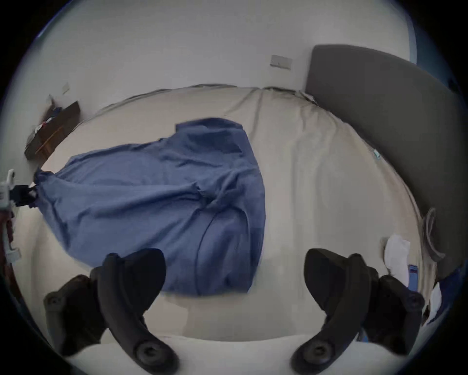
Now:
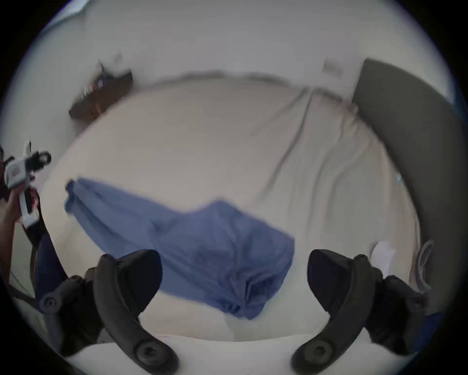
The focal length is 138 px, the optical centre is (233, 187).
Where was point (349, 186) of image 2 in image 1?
[333, 178]
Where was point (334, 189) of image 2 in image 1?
[315, 189]
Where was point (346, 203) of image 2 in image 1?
[337, 203]
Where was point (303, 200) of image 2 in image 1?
[275, 219]
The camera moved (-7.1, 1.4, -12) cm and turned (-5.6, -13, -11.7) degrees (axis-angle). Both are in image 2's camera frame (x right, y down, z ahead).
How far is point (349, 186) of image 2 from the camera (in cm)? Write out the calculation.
Match in image 1: (333, 178)
Lens distortion: too large to triangulate
Depth: about 32.0 cm
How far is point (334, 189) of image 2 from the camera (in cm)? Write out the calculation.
Match in image 1: (315, 189)
Lens distortion: too large to triangulate
Depth: about 31.4 cm
